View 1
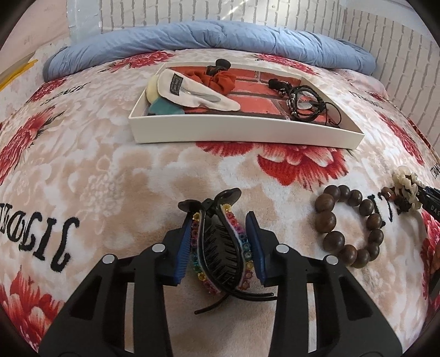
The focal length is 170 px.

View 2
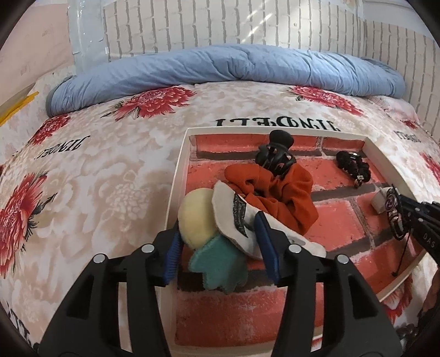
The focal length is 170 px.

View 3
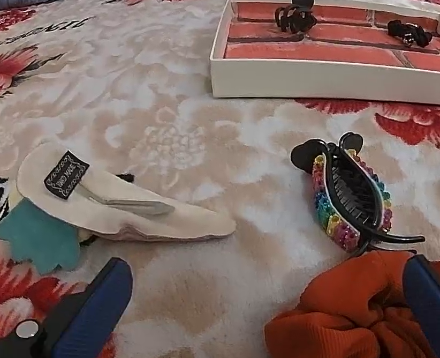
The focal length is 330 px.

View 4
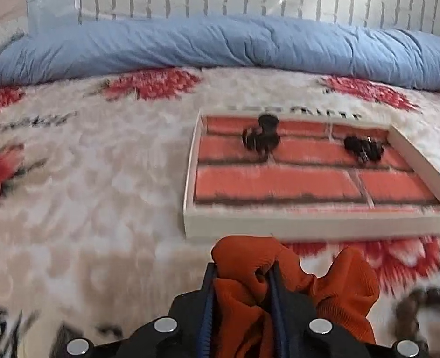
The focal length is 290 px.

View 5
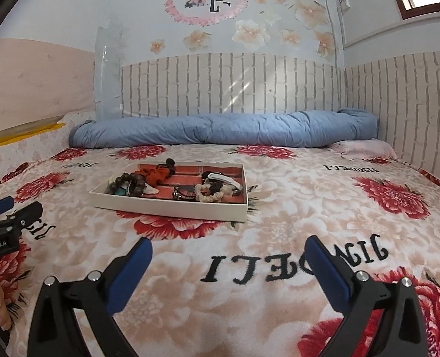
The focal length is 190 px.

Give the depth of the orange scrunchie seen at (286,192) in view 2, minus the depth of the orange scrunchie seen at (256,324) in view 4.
0.059 m.
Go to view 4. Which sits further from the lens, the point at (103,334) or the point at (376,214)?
The point at (376,214).
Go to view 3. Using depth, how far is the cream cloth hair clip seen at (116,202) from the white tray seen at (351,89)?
0.203 m.
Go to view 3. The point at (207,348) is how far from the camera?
0.129 m.
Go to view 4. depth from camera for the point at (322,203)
0.305 m.
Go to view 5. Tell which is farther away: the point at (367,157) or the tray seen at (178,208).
The point at (367,157).
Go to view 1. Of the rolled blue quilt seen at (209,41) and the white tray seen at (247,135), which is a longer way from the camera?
The rolled blue quilt.
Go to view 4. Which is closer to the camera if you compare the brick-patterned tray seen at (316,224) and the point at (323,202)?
The brick-patterned tray seen at (316,224).
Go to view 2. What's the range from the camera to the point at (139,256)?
0.069 m.
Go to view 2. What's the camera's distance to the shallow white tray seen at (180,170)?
0.174 m.
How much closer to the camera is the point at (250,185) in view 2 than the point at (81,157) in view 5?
0.682 m.
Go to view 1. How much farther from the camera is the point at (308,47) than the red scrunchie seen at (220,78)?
0.361 m.
